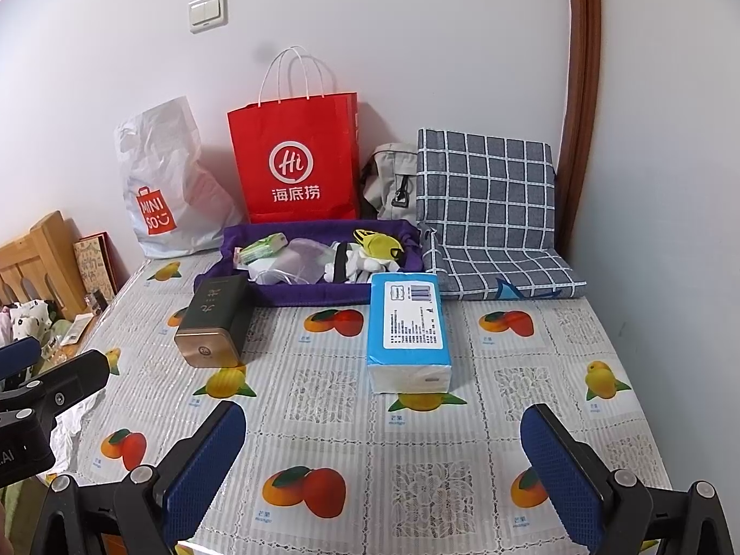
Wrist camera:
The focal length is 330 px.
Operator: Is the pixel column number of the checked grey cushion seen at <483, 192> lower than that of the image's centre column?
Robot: no
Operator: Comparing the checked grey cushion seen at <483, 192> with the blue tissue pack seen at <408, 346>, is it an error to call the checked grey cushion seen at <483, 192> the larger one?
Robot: no
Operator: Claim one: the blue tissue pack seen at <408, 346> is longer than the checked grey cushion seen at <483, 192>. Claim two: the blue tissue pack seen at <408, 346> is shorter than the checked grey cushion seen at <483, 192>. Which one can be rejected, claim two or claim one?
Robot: claim one
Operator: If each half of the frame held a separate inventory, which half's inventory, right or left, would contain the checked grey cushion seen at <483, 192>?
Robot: right
